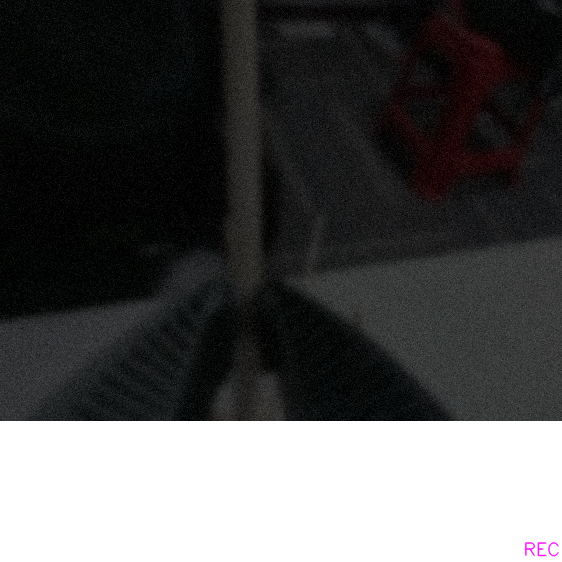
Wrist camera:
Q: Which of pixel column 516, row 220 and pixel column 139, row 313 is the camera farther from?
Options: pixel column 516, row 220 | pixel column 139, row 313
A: pixel column 516, row 220
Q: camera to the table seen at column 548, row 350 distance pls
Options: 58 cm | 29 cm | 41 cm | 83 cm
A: 41 cm
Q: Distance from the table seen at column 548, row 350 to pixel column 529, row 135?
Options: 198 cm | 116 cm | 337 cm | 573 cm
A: 116 cm
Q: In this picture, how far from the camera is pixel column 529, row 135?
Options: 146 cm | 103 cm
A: 146 cm
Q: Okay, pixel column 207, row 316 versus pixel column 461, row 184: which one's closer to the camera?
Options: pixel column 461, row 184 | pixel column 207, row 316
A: pixel column 207, row 316
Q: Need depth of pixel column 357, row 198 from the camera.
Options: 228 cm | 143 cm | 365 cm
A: 143 cm
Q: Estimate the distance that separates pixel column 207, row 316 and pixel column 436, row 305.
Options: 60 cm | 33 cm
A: 33 cm
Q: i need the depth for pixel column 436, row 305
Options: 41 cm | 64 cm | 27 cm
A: 41 cm
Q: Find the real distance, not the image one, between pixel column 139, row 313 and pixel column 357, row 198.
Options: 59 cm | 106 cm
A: 106 cm
